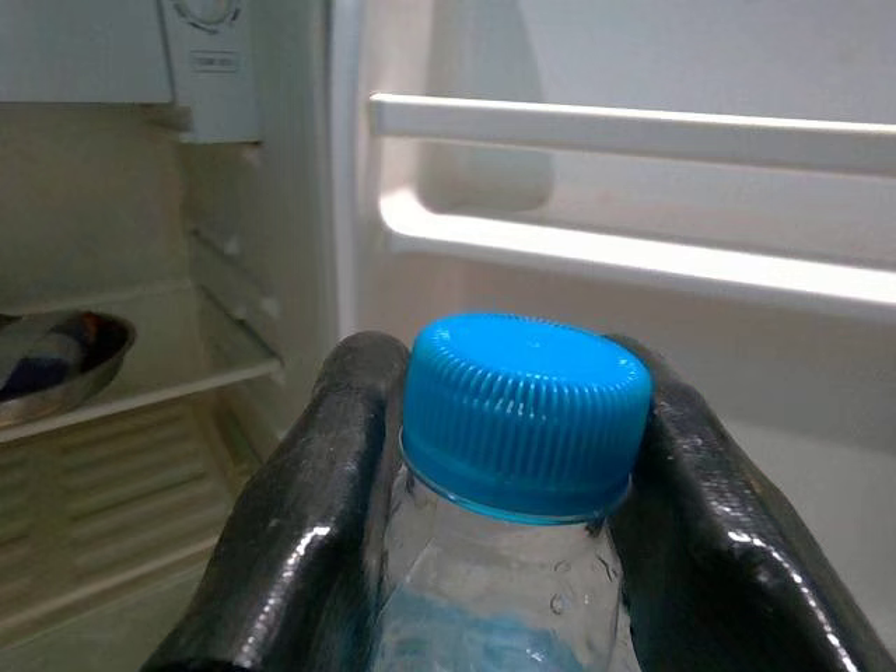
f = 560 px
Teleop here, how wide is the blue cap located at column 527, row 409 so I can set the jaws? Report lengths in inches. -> 1.1 in
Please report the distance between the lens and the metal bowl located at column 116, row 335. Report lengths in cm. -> 44.8 cm
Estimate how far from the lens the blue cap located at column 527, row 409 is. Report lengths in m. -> 0.060 m
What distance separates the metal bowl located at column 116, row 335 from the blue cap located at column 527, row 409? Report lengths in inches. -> 18.7 in
